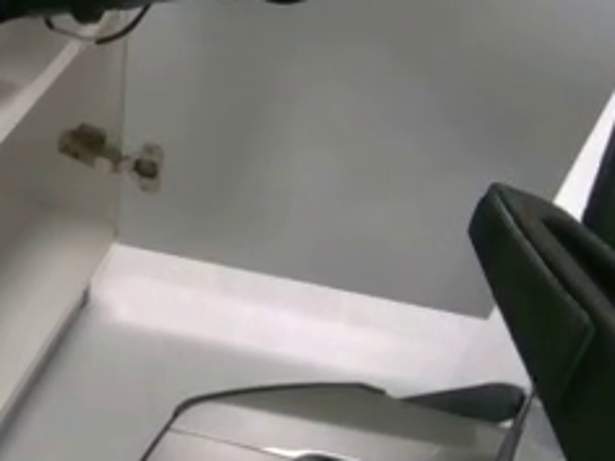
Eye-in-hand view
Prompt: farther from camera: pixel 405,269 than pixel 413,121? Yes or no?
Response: yes

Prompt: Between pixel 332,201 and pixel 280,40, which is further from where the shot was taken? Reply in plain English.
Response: Of pixel 280,40 and pixel 332,201, the more remote from the camera is pixel 332,201.

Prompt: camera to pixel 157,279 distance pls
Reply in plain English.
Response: The range from the camera to pixel 157,279 is 99.5 cm.

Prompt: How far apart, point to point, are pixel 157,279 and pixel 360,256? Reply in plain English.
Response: The 3D distance between pixel 157,279 and pixel 360,256 comes to 26.0 cm.

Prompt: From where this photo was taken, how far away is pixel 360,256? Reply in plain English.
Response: Measured from the camera, pixel 360,256 is 86.9 cm away.

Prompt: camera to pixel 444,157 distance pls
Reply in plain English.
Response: The range from the camera to pixel 444,157 is 78.4 cm.

